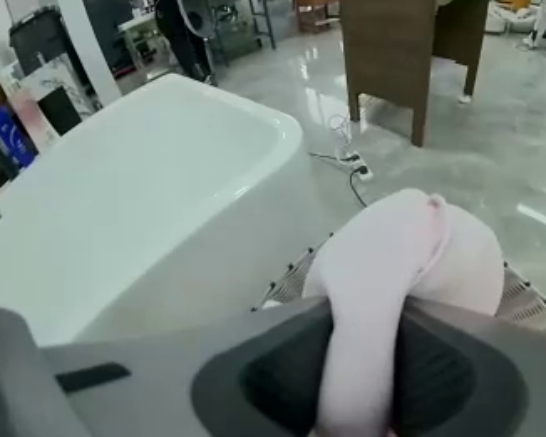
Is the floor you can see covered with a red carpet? No, it's a shiny grey floor.
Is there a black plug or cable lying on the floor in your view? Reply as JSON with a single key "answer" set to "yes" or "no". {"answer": "yes"}
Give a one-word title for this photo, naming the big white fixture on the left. Bathtub
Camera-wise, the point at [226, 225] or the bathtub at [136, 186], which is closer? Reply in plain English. The point at [226, 225] is closer.
